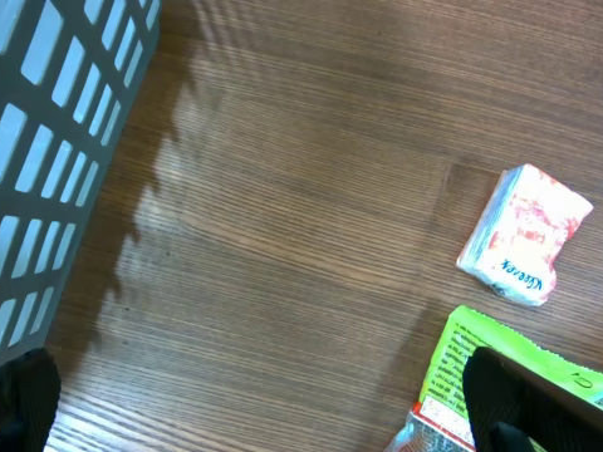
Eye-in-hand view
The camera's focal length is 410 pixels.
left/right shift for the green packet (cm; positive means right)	12.9
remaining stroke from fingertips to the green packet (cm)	12.4
